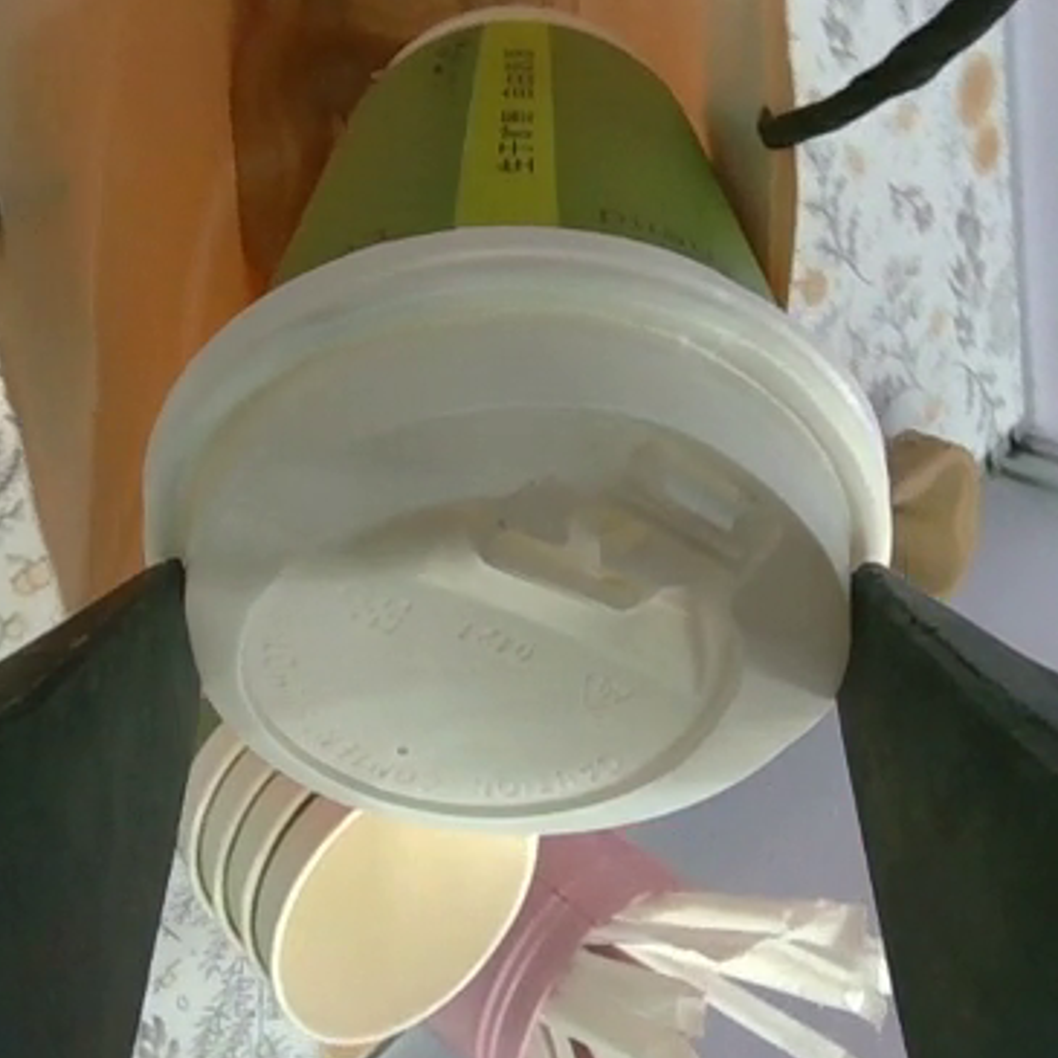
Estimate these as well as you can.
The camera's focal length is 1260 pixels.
Q1. What's the grasp width for the white lid at pixel <514, 471> (cm)? Just the number.
A1. 8.0

Q2. Depth reading at the white lid at pixel <514, 471> (cm)? Just the number.
A2. 12.3

